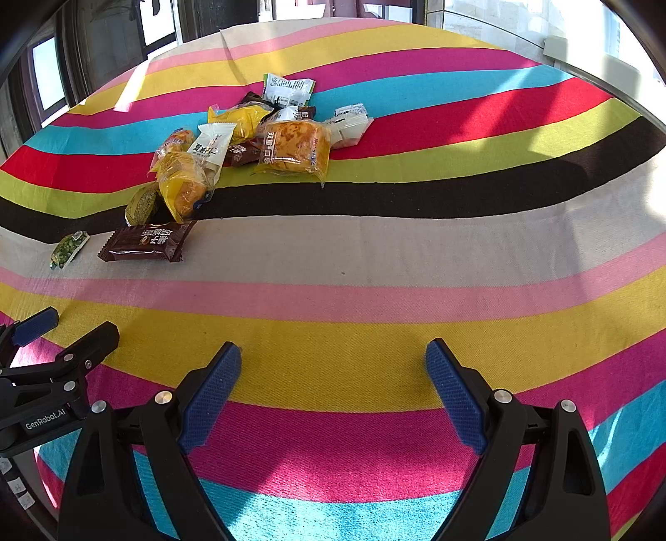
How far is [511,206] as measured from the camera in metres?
0.16

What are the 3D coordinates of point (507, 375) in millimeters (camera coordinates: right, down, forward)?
(90, 52, 105)

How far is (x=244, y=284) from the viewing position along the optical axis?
0.466ft

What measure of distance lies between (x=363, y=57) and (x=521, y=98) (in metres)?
0.20

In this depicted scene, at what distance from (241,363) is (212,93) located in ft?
1.18

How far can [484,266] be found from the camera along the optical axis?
147 mm

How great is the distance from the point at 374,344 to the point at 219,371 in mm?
72

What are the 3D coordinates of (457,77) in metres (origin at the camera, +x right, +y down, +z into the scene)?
(0.146, -0.238, 0.210)

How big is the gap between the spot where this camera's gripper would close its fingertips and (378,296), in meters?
0.04

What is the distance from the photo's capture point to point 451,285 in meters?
0.14

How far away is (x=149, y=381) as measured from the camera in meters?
0.10

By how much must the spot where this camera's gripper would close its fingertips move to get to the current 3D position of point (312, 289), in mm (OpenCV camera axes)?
(-14, -30, 11)

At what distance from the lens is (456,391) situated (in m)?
0.08

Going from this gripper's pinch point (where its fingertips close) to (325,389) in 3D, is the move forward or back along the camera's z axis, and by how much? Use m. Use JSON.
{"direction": "back", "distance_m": 0.022}

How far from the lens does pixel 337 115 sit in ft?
0.70

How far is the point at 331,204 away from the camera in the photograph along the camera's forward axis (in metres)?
0.18

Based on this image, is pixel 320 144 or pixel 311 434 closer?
pixel 311 434

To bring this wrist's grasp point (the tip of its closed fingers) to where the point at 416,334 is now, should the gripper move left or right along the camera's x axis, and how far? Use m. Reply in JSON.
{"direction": "right", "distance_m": 0.040}

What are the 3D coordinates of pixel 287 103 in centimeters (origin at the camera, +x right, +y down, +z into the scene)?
(-5.9, -21.3, 26.0)

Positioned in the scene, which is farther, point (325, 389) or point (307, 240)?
point (307, 240)

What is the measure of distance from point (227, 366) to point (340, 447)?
0.193 feet

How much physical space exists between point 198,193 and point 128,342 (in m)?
0.12

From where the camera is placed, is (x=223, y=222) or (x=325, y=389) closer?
(x=325, y=389)

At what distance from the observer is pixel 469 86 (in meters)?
0.20

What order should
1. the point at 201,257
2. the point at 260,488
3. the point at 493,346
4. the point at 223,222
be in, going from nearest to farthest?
1. the point at 260,488
2. the point at 493,346
3. the point at 201,257
4. the point at 223,222

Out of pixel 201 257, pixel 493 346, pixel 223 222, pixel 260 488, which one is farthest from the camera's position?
pixel 223 222

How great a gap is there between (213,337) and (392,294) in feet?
0.33
